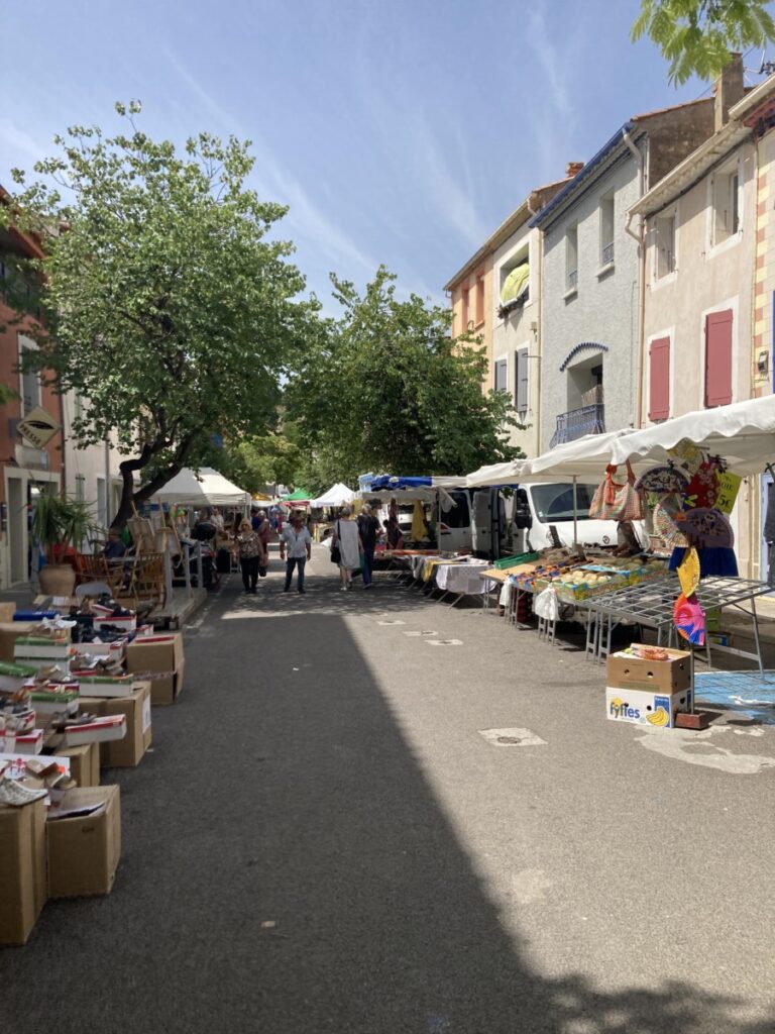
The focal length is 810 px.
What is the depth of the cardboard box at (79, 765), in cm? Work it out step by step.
Endpoints: (82, 745), (82, 787)
Actual size ≈ 22.4 cm
Apparent size = 787 - 745 = 42 px
Distance = focal length * actual size / apparent size = 810 * 22.4 / 42 = 432.0 cm
